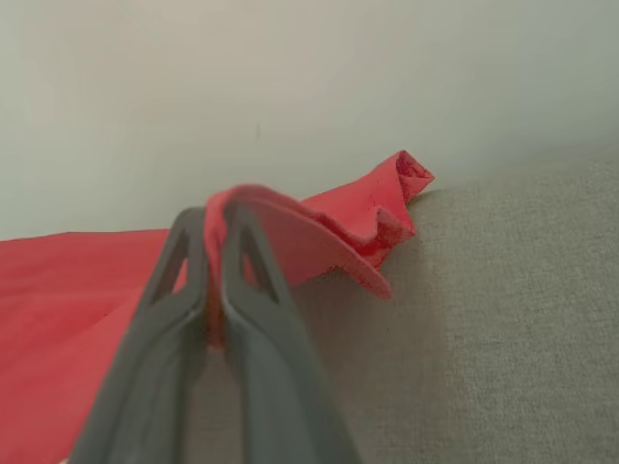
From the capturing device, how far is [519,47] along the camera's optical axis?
0.41 meters

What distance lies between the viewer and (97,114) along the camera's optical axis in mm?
479

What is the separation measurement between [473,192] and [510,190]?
1.9 centimetres

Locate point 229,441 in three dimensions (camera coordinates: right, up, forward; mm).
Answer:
(-36, -93, 242)

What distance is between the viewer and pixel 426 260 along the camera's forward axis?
0.28m

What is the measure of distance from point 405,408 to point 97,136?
0.40 metres

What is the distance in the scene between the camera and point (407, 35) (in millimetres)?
416

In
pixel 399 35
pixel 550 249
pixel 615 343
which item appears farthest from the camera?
pixel 399 35

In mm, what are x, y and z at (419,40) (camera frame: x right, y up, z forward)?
(82, 146, 417)

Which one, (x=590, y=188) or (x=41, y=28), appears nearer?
(x=590, y=188)

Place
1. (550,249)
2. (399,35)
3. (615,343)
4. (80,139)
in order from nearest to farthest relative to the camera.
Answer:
1. (615,343)
2. (550,249)
3. (399,35)
4. (80,139)

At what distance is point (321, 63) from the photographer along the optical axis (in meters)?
0.43

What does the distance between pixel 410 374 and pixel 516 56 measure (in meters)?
0.29

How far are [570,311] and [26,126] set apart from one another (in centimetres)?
47.7

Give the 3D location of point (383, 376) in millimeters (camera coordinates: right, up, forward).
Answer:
(30, -60, 235)

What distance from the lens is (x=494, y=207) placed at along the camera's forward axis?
11.79 inches

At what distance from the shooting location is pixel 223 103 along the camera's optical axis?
46.3cm

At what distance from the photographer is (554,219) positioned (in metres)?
0.28

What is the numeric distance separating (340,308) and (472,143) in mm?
250

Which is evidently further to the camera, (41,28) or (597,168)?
(41,28)

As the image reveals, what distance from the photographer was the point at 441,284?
10.50 inches

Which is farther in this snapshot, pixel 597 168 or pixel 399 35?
pixel 399 35

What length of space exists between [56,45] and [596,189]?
0.41 m
